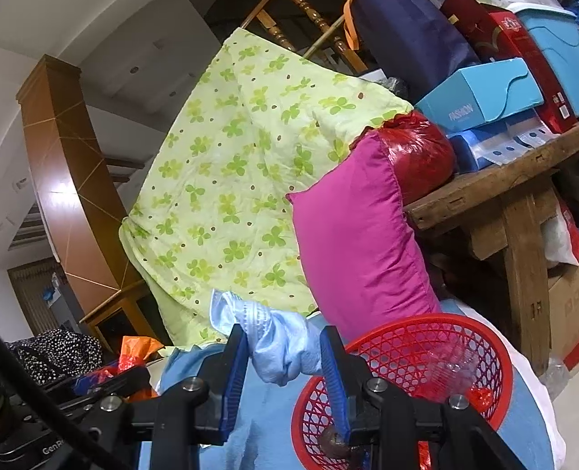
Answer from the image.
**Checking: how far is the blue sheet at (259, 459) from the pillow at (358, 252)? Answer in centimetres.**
38.7 centimetres

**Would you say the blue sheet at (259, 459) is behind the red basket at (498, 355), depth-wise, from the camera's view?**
Yes

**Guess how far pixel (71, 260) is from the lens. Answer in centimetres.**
118.6 centimetres

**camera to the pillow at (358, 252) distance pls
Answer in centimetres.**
40.4 centimetres

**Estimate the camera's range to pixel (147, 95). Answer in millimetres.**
2794 millimetres

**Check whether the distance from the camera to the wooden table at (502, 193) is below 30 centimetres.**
No

